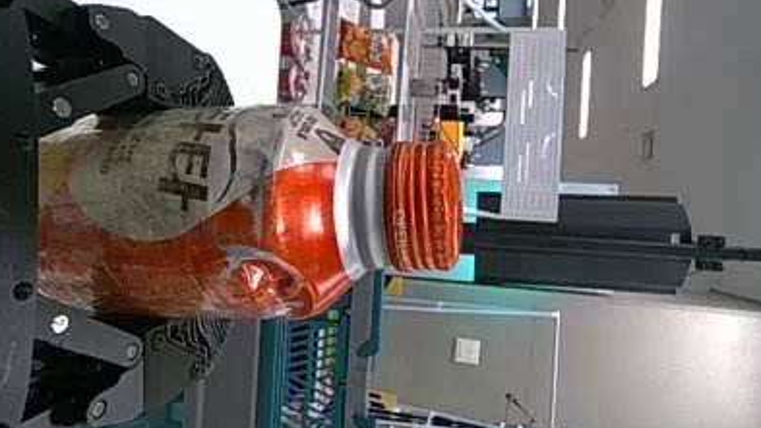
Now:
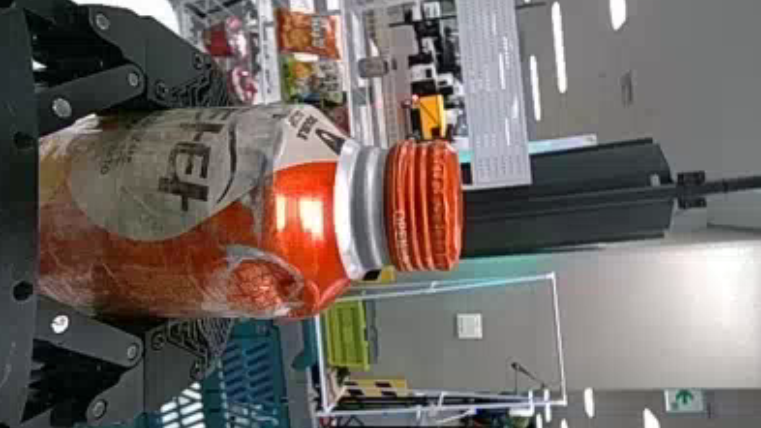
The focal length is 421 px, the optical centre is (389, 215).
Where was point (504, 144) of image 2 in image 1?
[536, 180]
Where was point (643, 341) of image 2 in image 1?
[637, 393]
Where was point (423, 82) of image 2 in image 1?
[446, 106]
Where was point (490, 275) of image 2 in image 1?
[496, 305]
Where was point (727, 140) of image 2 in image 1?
[742, 210]
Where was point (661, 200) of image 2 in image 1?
[678, 258]
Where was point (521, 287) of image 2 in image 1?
[525, 321]
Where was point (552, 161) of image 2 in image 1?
[579, 204]
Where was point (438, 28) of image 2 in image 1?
[469, 56]
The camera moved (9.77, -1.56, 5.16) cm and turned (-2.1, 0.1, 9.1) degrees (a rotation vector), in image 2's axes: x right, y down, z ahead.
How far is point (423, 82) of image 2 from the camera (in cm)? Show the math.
In image 1: (446, 106)
Lens distortion: small
With the camera's turn undone = (446, 106) rotated by (2.1, -0.1, -9.1) degrees = (426, 82)
Parallax in x = 426 - 423 = 3 px, too small to triangulate
Depth: about 890.4 cm
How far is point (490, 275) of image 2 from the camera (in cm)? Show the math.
In image 1: (496, 305)
Lens distortion: small
With the camera's turn undone = (496, 305) rotated by (2.1, -0.1, -9.1) degrees = (506, 271)
Parallax in x = 506 - 490 = 16 px
Pixels from centre = 506 - 389 = 117 px
Depth = (focal length * move right - pixels from centre * move ahead) / parallax = (421 * 9.77 - 117 * 5.16) / 16 = (4113.17 - 603.72) / 16 = 3509.45 / 16 = 219.3 cm
